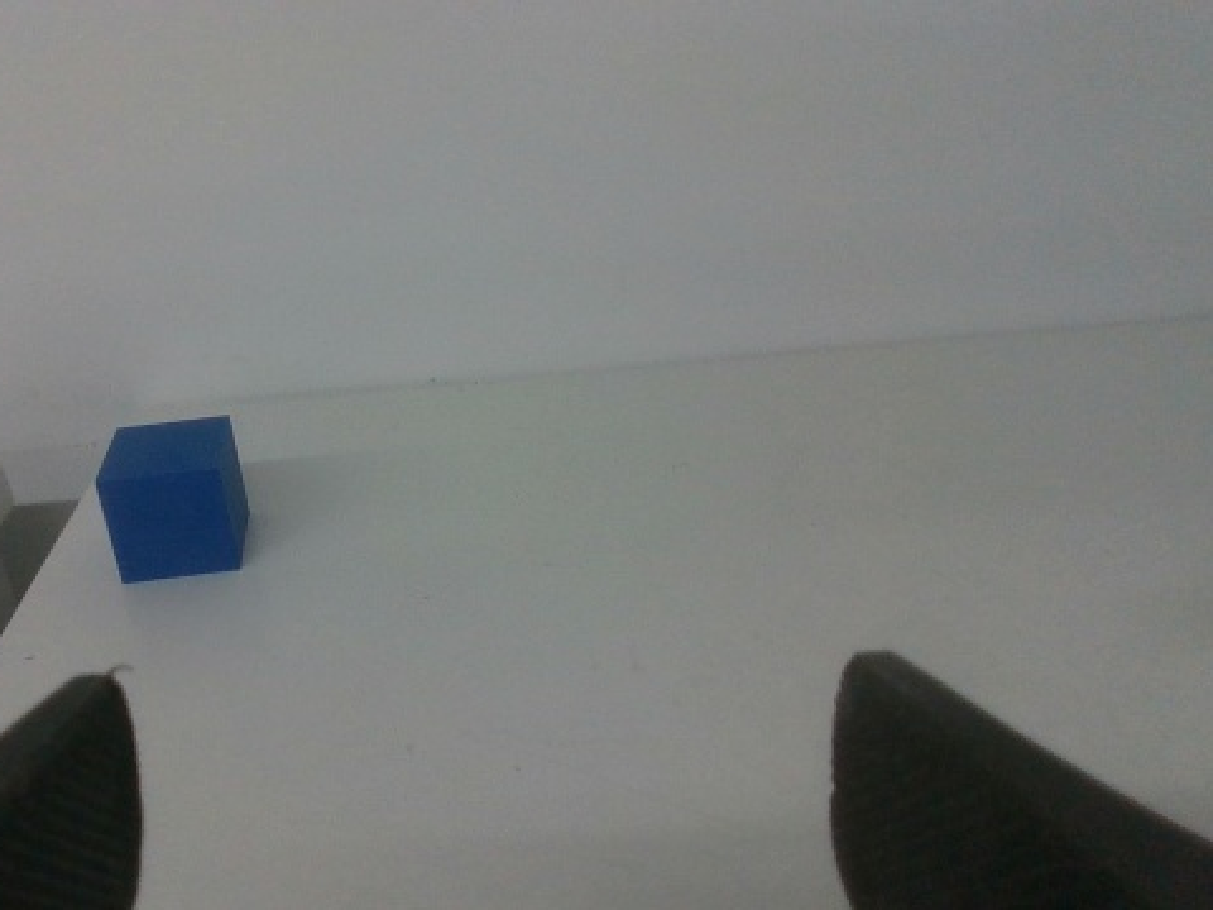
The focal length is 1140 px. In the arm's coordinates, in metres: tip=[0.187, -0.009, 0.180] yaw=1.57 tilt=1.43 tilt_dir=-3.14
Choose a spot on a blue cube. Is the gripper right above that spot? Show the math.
Blue cube: pixel (175, 496)
Going straight down, the gripper lands: below the picture
Gap right in the picture ≈ -0.121 m
Gap up in the picture ≈ 0.312 m
Picture right, in the arm's axes = (cos(yaw), sin(yaw)) = (cos(1.57), sin(1.57)) = (0.001, 1.000)
Picture up, in the arm's axes = (-sin(yaw), cos(yaw)) = (-1.000, 0.001)
Move = gap right × picture right + gap up × picture up = -0.121 × (0.001, 1.000) + 0.312 × (-1.000, 0.001) = (-0.312, -0.121) m
New position = tip + move = (0.187, -0.009) + (-0.312, -0.121) = (-0.125, -0.130) m
Distance to move = √((-0.312)² + (-0.121)²) = 0.335 m
Lined up (within 0.02 m)? 0.335 ≥ 0.02, so no
